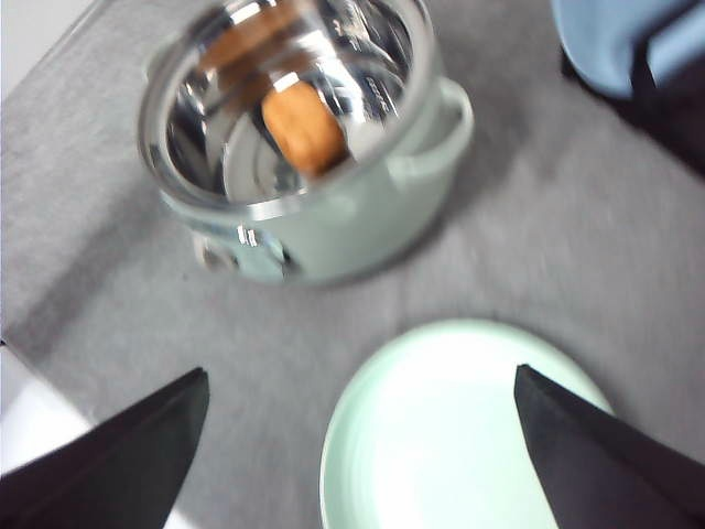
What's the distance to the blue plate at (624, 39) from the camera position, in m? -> 0.394 meters
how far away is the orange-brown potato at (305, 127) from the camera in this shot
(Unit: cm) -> 39.6 centimeters
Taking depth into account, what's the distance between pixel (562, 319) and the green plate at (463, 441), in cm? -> 11.6 centimeters
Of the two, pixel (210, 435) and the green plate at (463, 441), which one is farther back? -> pixel (210, 435)
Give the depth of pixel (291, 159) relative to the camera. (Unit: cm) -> 41.1 centimeters
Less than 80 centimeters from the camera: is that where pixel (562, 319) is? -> yes
